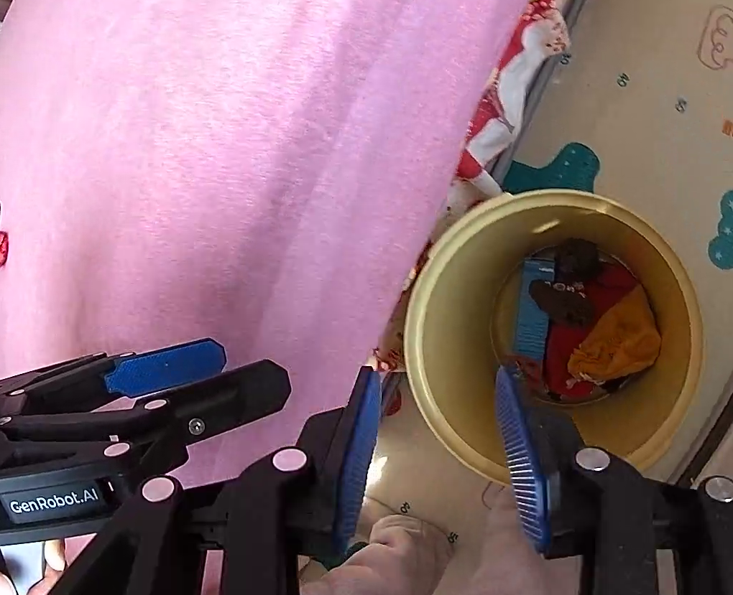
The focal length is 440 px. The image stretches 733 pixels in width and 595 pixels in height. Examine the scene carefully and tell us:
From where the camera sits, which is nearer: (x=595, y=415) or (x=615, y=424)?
(x=615, y=424)

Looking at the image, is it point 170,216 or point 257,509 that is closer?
point 257,509

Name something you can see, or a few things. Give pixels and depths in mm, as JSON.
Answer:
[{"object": "bin", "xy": [554, 338], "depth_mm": 558}]

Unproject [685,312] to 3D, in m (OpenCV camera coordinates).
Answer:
(0.282, 0.018, 0.319)

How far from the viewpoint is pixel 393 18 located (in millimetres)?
236

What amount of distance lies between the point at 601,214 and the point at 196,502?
380 millimetres

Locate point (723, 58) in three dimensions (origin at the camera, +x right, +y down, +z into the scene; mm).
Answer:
(544, -373, 441)

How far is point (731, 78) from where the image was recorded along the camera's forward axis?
0.439 m

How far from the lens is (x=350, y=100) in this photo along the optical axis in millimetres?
253

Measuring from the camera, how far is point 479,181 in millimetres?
461

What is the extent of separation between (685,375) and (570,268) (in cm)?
25.9

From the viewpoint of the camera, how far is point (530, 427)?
89mm

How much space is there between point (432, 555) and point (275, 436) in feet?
1.356

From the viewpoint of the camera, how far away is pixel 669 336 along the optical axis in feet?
1.312

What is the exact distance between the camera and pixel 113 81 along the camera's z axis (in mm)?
296

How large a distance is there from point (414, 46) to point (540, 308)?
41.4cm

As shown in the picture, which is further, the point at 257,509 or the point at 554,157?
the point at 554,157

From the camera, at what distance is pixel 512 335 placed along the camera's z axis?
0.615m
